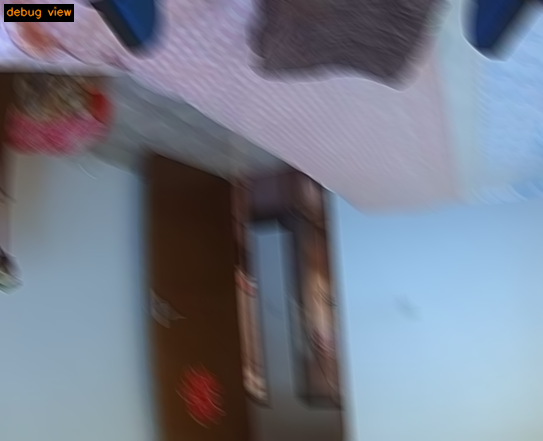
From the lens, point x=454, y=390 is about 2.4 meters away.
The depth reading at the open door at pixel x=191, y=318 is 2.7 meters.
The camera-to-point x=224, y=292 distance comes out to 3.1 meters.
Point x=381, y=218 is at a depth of 2.7 meters.
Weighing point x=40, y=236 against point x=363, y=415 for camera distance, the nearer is point x=40, y=236.
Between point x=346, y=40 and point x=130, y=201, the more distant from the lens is point x=130, y=201.
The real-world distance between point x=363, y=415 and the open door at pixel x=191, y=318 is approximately 1.3 meters.
